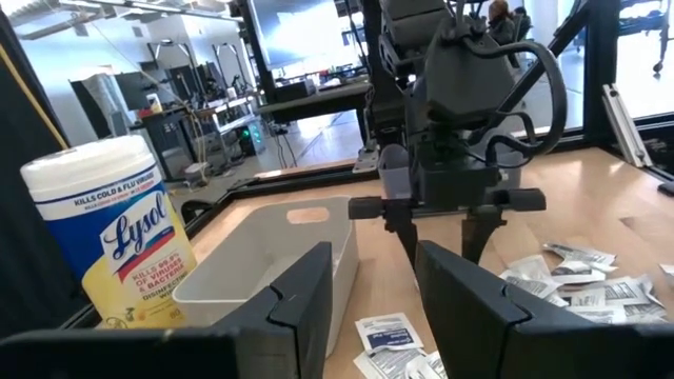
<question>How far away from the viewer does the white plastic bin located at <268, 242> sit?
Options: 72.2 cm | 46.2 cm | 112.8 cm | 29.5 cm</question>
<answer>46.2 cm</answer>
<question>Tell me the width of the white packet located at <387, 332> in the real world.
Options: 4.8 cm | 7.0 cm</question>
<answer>4.8 cm</answer>
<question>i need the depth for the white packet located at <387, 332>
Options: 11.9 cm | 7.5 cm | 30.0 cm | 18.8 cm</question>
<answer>30.0 cm</answer>
